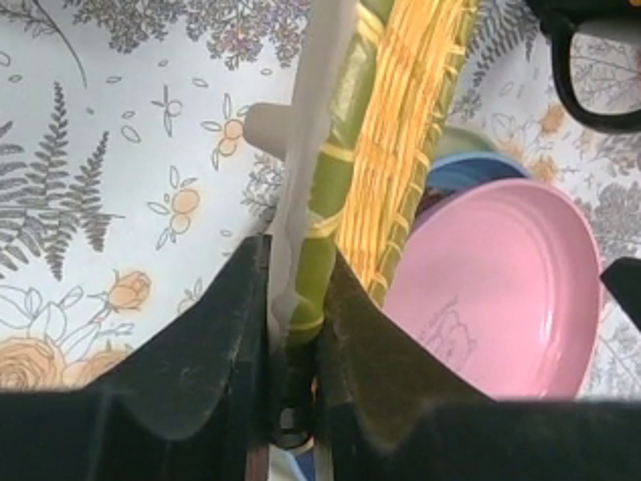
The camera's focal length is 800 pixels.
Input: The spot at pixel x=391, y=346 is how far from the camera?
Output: 9.4cm
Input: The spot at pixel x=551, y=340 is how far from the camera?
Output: 48.1cm
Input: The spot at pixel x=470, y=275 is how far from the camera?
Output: 42.5cm
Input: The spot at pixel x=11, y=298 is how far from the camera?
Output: 29.9cm
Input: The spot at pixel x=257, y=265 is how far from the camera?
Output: 12.7cm
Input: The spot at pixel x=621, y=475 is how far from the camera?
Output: 3.3cm
